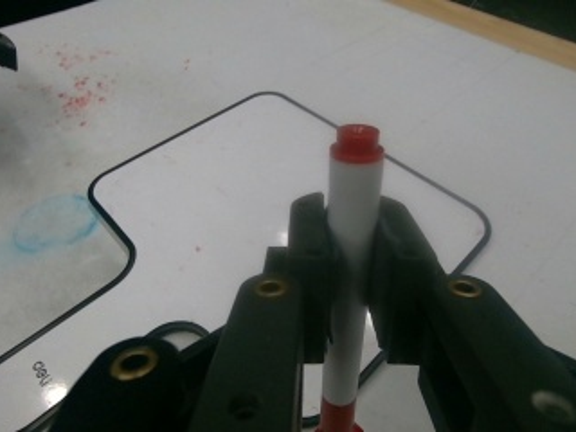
Q1. In this picture, how far from the camera is the red-ended marker seen at <351, 207> in metres? Tell me briefly.
A1. Roughly 0.085 meters.

Q2. distance camera pixel <405, 256>
Report lengths in metres. Tell me briefly.
A2. Roughly 0.074 meters from the viewpoint.

Q3. Which sits closer to the camera, pixel <566, 137> or pixel <413, 81>, in this frame? Tell me briefly.
A3. Pixel <566, 137> is in front.

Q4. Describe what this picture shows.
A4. A black gripper holds a white marker with red ends upright above a small dark-edged whiteboard lying on a pale, stained surface.

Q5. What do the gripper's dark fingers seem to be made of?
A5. They seem to be made of black plastic, with brass-coloured metal fittings.

Q6. What's the depth to pixel <47, 278> in metres? Tell me briefly.
A6. Its depth is about 0.217 meters.

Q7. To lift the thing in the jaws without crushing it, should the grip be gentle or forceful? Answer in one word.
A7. Gentle

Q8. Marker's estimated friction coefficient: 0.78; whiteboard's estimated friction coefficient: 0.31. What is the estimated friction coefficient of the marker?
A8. The marker's estimated friction coefficient is 0.78.

